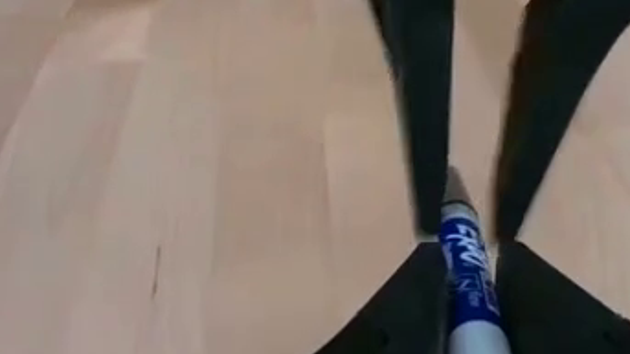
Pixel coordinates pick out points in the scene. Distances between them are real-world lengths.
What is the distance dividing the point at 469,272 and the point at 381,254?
0.477ft

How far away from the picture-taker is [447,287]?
86 mm

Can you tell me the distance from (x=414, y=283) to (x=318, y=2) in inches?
13.21

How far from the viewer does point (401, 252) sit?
23.9 centimetres

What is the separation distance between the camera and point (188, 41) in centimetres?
35.6

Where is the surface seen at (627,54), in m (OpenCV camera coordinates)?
(0.199, -0.079, 0.351)

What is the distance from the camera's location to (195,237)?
24.7cm

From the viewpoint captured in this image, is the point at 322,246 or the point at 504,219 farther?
the point at 322,246

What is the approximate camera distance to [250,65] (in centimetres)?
33.9

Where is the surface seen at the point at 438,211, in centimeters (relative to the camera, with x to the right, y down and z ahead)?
(2.7, 0.8, 12.8)

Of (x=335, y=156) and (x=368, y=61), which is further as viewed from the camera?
(x=368, y=61)

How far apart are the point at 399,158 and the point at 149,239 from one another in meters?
0.11

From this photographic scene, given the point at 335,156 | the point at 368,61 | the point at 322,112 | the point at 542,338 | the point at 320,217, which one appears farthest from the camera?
the point at 368,61

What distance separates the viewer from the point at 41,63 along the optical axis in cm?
33.9

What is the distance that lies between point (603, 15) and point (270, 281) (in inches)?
6.05

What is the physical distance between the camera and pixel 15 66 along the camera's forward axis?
1.101ft

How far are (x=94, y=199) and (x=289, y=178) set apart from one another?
80 mm

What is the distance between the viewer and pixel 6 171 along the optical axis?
27.7cm

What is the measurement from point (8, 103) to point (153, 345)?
6.50 inches

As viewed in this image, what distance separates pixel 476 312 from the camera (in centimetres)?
8.3

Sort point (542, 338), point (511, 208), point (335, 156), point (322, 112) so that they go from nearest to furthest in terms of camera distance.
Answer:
point (542, 338)
point (511, 208)
point (335, 156)
point (322, 112)

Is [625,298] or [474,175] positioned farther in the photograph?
[474,175]

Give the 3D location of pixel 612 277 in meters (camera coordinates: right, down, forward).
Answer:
(0.120, 0.041, 0.224)
